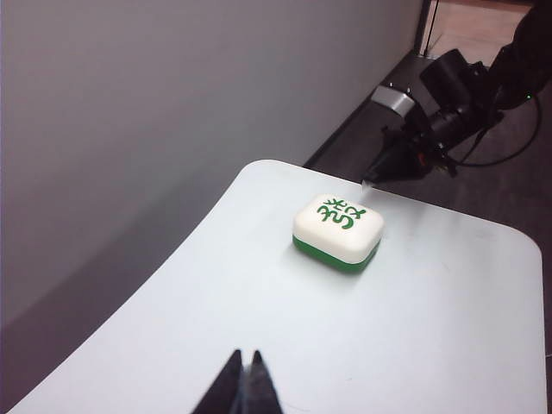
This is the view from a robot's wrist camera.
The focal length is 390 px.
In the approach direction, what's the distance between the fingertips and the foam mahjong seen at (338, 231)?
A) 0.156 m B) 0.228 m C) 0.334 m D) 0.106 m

C

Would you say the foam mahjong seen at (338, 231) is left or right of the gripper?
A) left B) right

B

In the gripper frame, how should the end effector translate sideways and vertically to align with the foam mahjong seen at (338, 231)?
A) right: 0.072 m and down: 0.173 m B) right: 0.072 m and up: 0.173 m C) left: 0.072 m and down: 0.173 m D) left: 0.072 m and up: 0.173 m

A

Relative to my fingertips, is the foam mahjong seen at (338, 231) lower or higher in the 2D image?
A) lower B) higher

B

